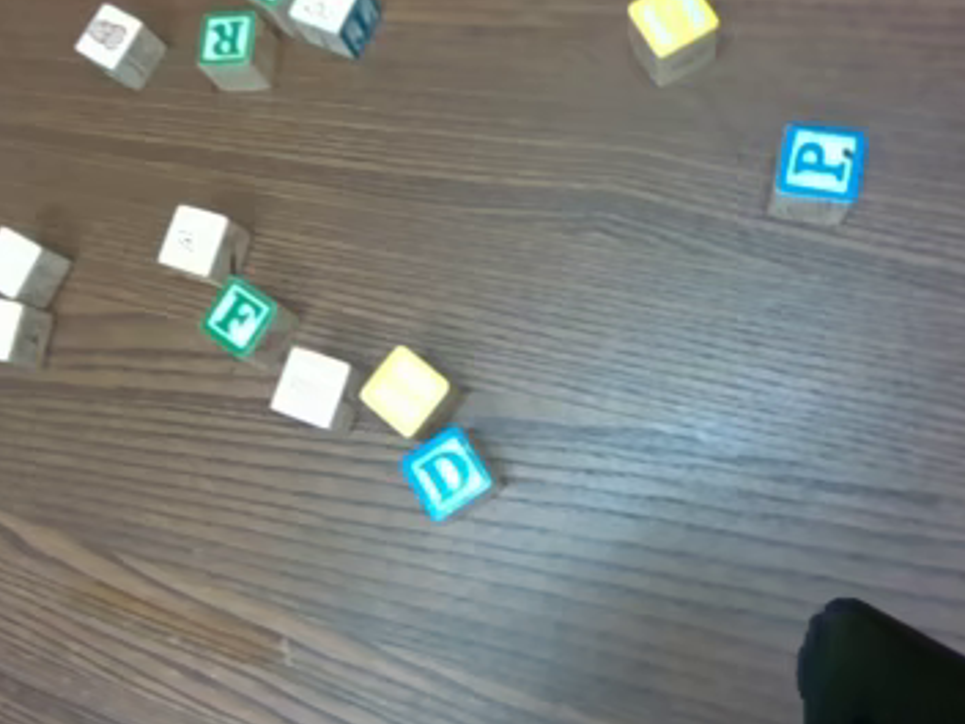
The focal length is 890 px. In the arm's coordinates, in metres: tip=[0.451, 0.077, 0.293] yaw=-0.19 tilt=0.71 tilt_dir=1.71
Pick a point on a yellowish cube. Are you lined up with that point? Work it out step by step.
Yellowish cube: at (407, 388)
Spot straight below the gripper: (571, 555)
Offset right in the image ~ -0.064 m
Offset up in the image ~ 0.069 m
Image right, in the arm's axes = (cos(yaw), sin(yaw)) = (cos(-0.19), sin(-0.19)) = (0.982, -0.189)
Image up, in the arm's axes = (-sin(yaw), cos(yaw)) = (0.189, 0.982)
Move = offset right * image right + offset up * image up = -0.064 * (0.982, -0.189) + 0.069 * (0.189, 0.982) = (-0.050, 0.080) m
Target = tip + move = (0.451, 0.077) + (-0.050, 0.080) = (0.401, 0.157) m
Length of the move = sqrt((-0.050)**2 + 0.080**2) = 0.094 m
Lined up (within 0.02 m)? 0.094 >= 0.02, so no
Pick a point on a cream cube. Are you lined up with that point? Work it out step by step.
Cream cube: at (116, 45)
Spot straight below the gripper: (571, 555)
Offset right in the image ~ -0.225 m
Offset up in the image ~ 0.261 m
Image right, in the arm's axes = (cos(yaw), sin(yaw)) = (cos(-0.19), sin(-0.19)) = (0.982, -0.189)
Image up, in the arm's axes = (-sin(yaw), cos(yaw)) = (0.189, 0.982)
Move = offset right * image right + offset up * image up = -0.225 * (0.982, -0.189) + 0.261 * (0.189, 0.982) = (-0.172, 0.299) m
Target = tip + move = (0.451, 0.077) + (-0.172, 0.299) = (0.279, 0.376) m
Length of the move = sqrt((-0.172)**2 + 0.299**2) = 0.345 m
Lined up (within 0.02 m)? 0.345 >= 0.02, so no
